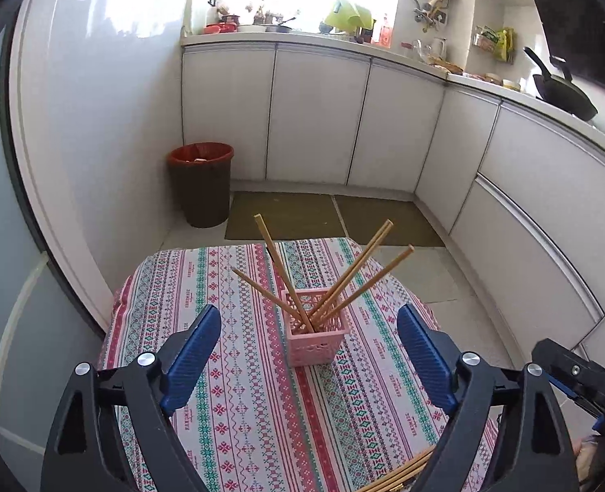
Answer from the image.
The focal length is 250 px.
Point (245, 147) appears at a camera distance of 1060 millimeters.
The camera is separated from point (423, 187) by 1198 millimeters.
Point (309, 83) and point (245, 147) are 402 millimeters apart.
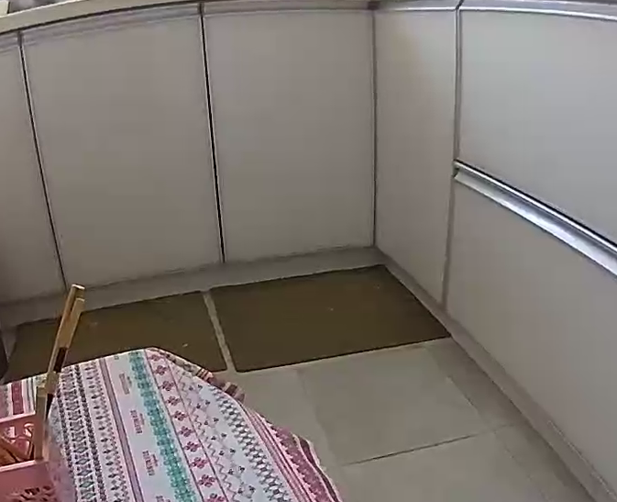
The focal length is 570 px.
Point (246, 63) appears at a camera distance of 1257 millimeters.
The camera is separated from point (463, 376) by 1108 millimeters.
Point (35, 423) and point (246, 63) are 1016 millimeters apart.
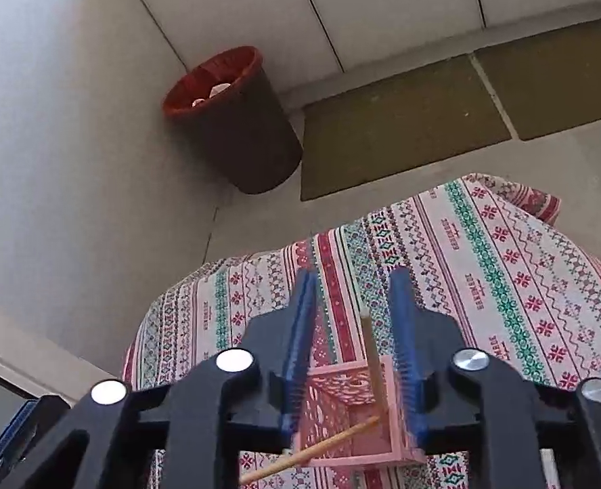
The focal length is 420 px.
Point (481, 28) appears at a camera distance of 906 millimeters.
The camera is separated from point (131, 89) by 841 millimeters.
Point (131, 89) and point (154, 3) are 270 millimeters apart.
